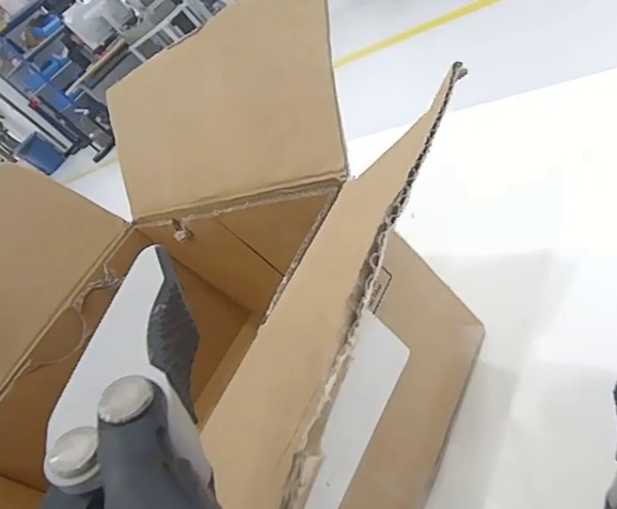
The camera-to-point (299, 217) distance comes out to 13.6 inches.
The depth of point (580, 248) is 13.1 inches.
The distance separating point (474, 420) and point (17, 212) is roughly 16.5 inches.
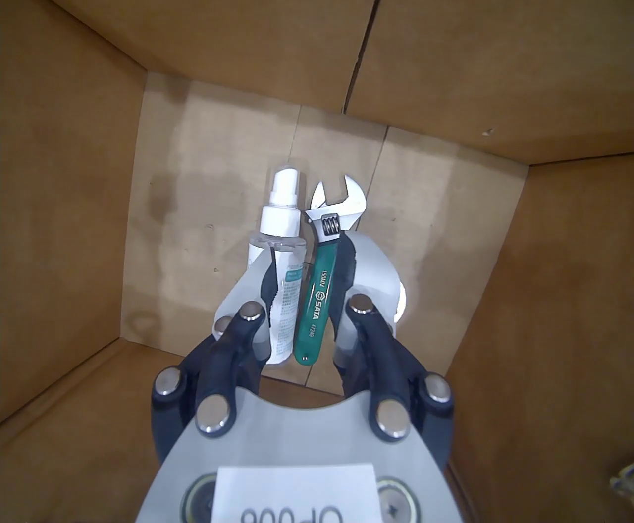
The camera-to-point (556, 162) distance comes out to 5.5 inches.
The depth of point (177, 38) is 4.6 inches.
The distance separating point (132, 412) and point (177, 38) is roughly 9.0 inches.
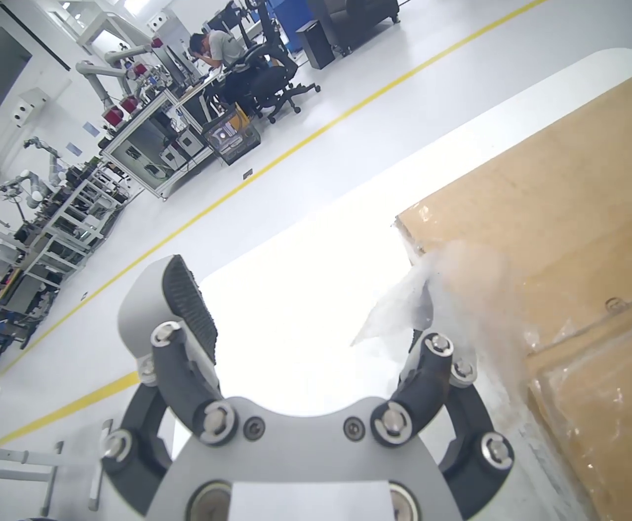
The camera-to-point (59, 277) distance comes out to 149.6 inches.
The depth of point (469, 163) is 14.4 inches.
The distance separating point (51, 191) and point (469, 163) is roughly 213.7 inches.
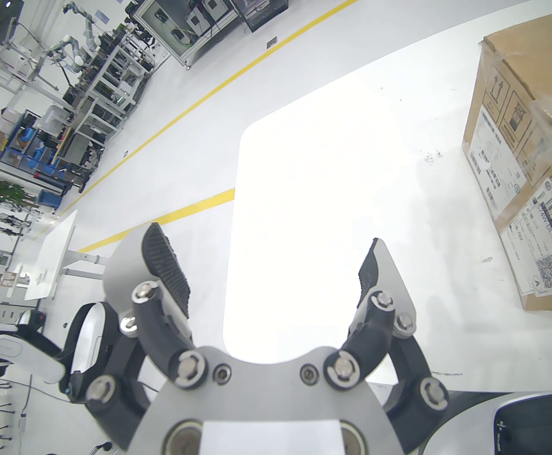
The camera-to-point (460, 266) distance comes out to 9.8 inches.
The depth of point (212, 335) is 45.5 inches.
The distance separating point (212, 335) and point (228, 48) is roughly 119.0 inches.
